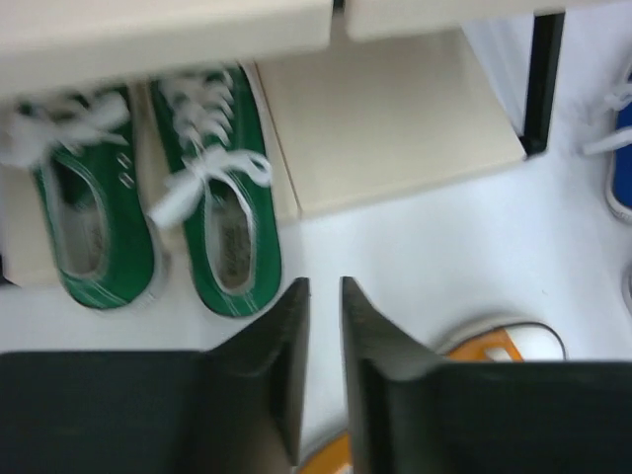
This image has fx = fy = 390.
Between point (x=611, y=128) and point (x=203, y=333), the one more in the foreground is point (x=203, y=333).
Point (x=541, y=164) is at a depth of 40.4 cm.
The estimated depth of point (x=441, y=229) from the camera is 36.8 cm.
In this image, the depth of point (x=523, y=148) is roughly 38.8 cm.
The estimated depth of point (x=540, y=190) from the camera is 39.4 cm.
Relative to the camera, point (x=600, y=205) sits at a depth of 39.7 cm.
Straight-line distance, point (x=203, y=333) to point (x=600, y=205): 41.1 cm.
